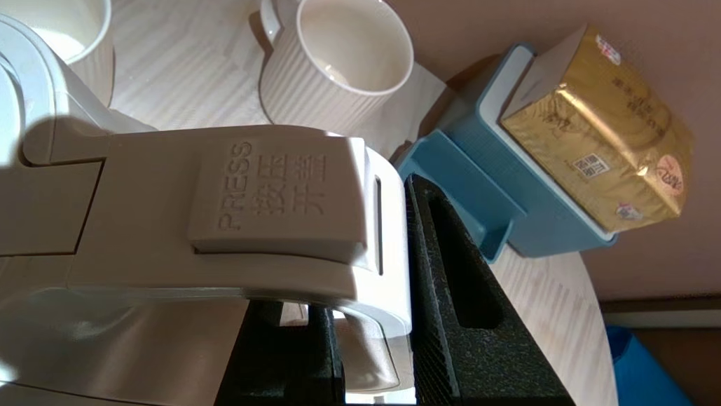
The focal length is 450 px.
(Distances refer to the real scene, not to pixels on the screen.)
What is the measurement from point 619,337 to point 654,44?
19.49 inches

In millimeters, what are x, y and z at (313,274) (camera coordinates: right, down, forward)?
(-7, 10, 63)

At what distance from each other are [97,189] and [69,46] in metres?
0.285

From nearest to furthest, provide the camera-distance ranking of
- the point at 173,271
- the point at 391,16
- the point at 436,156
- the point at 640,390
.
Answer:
the point at 173,271
the point at 391,16
the point at 436,156
the point at 640,390

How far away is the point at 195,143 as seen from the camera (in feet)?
0.238

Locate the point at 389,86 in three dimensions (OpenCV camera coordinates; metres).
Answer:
(0.020, -0.086, 0.336)

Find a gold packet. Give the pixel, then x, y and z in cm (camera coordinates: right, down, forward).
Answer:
[596, 128], at (16.8, -5.3, 33.4)

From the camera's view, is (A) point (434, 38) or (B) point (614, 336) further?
(B) point (614, 336)

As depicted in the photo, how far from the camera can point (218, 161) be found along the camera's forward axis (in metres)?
0.068

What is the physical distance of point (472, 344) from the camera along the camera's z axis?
76 millimetres

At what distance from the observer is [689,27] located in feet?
1.173

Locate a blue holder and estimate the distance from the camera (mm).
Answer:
(498,181), 401 mm

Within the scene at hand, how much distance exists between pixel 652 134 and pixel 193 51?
14.35 inches

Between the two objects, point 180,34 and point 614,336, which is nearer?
point 180,34

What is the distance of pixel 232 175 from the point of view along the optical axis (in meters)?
0.066

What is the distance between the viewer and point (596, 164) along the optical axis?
35.2 centimetres

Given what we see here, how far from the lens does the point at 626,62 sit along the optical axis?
1.213ft

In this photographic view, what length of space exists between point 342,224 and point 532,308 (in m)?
0.435

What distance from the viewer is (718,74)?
38.1 centimetres
